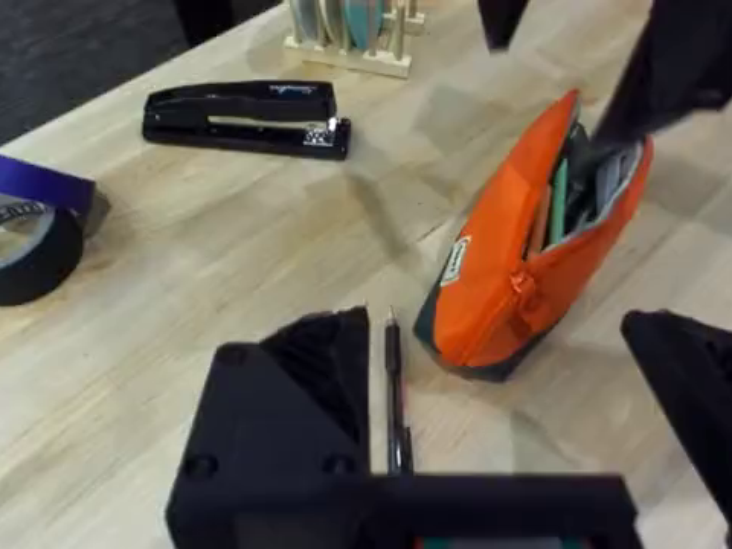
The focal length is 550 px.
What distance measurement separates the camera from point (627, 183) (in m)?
0.369

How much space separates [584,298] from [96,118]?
0.459 m

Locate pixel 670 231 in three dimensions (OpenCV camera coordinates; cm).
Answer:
(25.5, -3.6, 46.3)

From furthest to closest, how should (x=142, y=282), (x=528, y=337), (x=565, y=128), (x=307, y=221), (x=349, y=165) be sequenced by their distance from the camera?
(x=349, y=165) → (x=307, y=221) → (x=142, y=282) → (x=565, y=128) → (x=528, y=337)

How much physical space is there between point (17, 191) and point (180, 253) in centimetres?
11.8

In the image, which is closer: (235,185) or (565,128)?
(565,128)

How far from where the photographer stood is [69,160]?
492mm

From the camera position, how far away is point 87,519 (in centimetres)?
35.0

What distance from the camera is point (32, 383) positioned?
39.4cm

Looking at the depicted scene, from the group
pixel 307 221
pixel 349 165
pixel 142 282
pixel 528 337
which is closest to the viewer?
pixel 528 337

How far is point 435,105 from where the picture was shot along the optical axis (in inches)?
20.92

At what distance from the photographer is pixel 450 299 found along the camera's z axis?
0.374 m

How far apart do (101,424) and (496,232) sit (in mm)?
297

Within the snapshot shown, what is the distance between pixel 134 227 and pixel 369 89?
0.832 feet

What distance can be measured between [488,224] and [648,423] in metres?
0.178

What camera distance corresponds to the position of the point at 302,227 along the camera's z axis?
0.461 m

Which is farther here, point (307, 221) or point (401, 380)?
point (307, 221)

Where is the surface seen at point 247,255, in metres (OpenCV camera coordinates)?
(-0.095, -0.015, 0.448)

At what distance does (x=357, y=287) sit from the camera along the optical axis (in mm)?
434

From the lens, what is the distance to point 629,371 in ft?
1.320

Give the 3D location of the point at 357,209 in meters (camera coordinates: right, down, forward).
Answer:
(-0.007, -0.055, 0.471)

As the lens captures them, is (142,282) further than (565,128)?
Yes

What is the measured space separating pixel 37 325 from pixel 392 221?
284 millimetres
